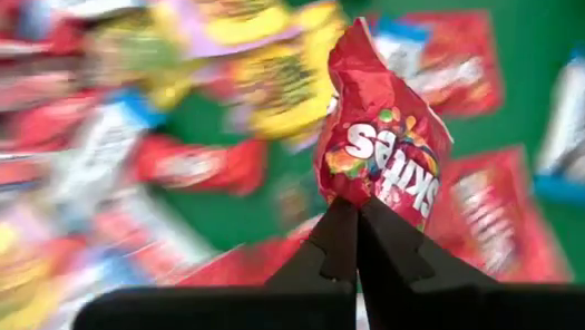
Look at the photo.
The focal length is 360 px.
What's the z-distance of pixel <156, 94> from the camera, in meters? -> 0.243 meters
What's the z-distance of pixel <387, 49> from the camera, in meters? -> 0.232 meters
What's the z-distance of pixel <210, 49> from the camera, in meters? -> 0.215 meters
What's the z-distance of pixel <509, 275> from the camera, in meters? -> 0.188 meters
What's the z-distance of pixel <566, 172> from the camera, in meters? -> 0.198 meters
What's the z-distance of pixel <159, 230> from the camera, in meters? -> 0.218 meters
